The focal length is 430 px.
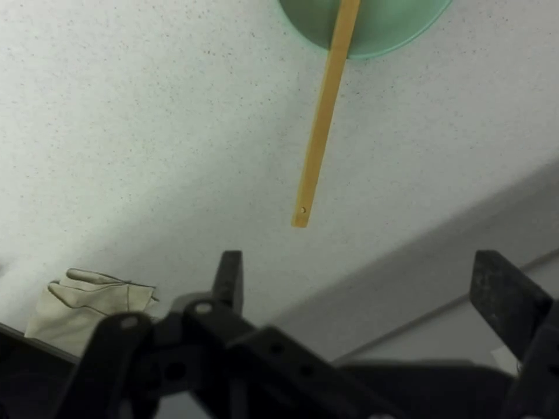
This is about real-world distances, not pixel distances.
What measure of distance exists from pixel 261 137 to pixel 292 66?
0.316 ft

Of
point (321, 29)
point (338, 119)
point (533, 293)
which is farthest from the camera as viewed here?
point (338, 119)

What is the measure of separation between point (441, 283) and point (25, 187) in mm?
594

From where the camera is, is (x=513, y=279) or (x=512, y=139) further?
(x=512, y=139)

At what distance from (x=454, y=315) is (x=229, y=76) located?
455 millimetres

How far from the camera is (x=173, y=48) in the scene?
45.3cm

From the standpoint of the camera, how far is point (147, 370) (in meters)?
0.108

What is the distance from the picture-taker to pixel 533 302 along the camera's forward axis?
125 mm

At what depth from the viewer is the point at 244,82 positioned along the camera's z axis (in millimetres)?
487

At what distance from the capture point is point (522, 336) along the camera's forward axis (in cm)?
12.9

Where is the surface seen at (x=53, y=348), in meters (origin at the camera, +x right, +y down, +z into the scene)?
(-0.395, 0.243, 0.740)

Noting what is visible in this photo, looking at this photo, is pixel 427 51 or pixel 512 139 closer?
pixel 427 51

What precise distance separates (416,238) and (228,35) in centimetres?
41.9

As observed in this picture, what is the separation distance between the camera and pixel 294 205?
61.1cm

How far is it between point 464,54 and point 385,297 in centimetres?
37.8

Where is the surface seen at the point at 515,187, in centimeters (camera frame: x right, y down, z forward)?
(34.7, -3.2, 63.5)

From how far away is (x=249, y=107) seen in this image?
20.00 inches

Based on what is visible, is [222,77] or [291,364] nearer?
[291,364]

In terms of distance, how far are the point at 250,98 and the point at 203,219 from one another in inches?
7.67

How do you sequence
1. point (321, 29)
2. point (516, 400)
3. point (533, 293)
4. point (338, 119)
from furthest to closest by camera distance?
1. point (338, 119)
2. point (321, 29)
3. point (533, 293)
4. point (516, 400)

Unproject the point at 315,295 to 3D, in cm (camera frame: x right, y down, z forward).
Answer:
(6.2, 14.9, 73.7)

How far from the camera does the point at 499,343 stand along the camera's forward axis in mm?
565

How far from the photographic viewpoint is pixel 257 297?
725 millimetres
